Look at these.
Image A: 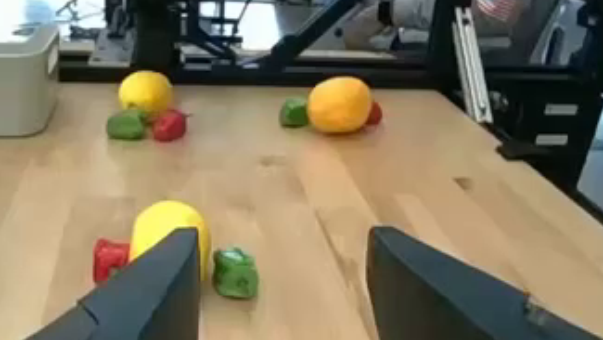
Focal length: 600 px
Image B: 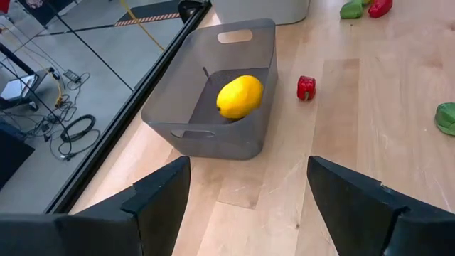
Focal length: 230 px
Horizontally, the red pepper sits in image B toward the right.
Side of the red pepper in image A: left.
